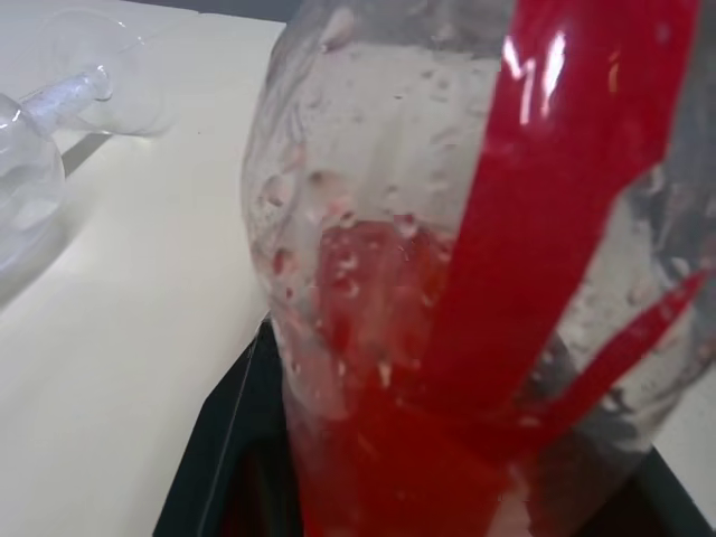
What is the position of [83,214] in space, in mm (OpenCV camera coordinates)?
(-130, -27, 208)

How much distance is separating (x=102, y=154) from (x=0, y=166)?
0.097 metres

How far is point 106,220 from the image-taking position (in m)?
0.206

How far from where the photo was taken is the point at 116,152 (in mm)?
249

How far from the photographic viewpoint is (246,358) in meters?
0.072

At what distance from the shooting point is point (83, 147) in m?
0.249

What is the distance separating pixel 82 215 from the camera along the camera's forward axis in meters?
0.208

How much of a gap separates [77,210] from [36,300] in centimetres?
5.7

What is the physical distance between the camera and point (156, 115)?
28.5cm

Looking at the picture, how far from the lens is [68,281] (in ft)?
0.583

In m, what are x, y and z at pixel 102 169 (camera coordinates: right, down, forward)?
(-0.138, -0.054, 0.235)

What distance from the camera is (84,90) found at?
0.234 meters

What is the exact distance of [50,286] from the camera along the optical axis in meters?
0.175

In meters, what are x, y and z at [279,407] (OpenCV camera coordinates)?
(-0.012, 0.020, 0.065)
